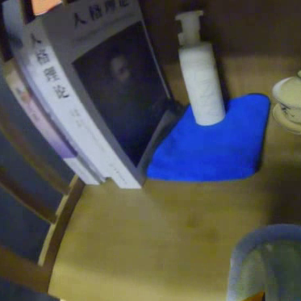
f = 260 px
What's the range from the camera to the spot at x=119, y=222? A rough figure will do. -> 12 inches
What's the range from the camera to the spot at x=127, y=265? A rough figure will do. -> 11 inches
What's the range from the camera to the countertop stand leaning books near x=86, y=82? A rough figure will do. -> 10 inches
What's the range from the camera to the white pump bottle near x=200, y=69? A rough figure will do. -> 12 inches
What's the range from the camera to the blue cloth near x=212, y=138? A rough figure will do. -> 13 inches
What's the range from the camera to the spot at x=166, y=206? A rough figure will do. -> 12 inches
